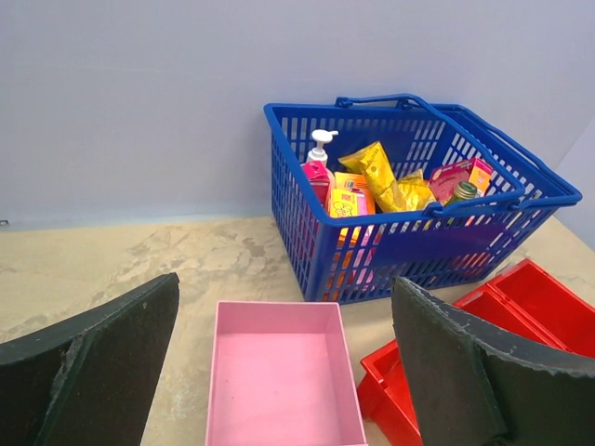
What's the camera depth reading for point (x=568, y=176)?
84.5cm
Please determine how far apart point (x=568, y=176) and point (x=499, y=127) are.
26.0cm
Seen from the camera, which is farther off, point (x=176, y=74) or point (x=264, y=158)?
point (x=264, y=158)
I'd like the distance from the camera to point (x=91, y=44).
44.7cm
Please tell me the depth of point (x=285, y=108) as seen from the camera.
56.2cm
So how far away from us is point (x=499, y=127) in this picture?
73.8cm
